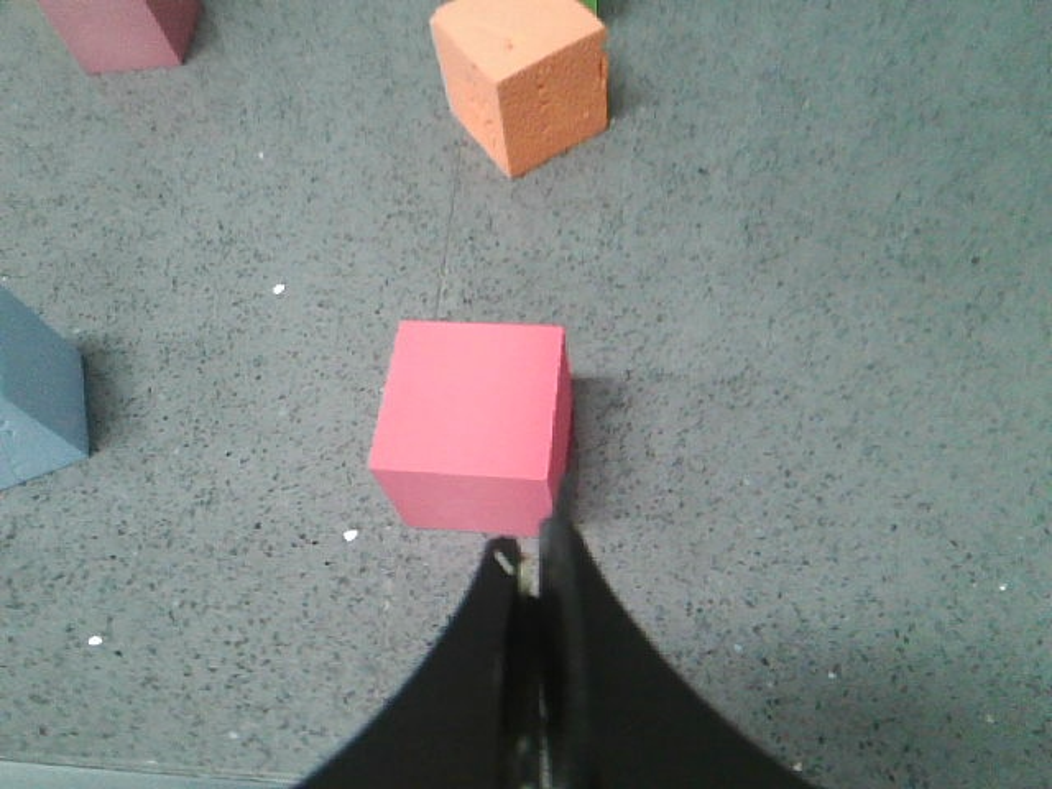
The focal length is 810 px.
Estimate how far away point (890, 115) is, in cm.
40.8
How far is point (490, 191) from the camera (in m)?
0.410
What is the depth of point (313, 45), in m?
0.482
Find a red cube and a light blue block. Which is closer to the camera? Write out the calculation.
Red cube: at (469, 452), depth ≈ 27.2 cm
Light blue block: at (41, 370), depth ≈ 34.4 cm
Depths: 27.2 < 34.4
Closer: red cube
